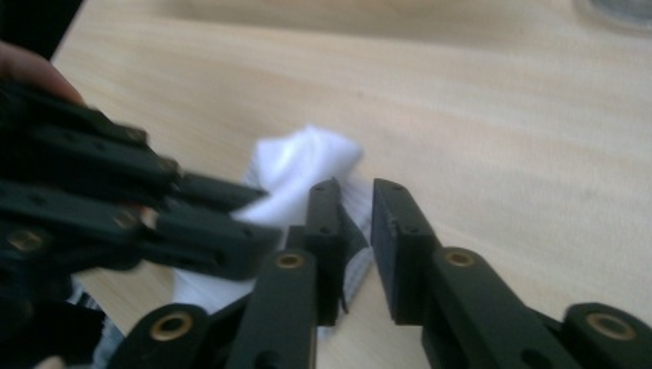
Report the depth value at point 459,186.
~15 centimetres.
If I'm looking through this camera, how far away is point 375,77?
~18 centimetres.
please estimate depth for point 414,255
~7 centimetres.
From the viewpoint of this shot, is point 154,131 under 10 centimetres away?
No.
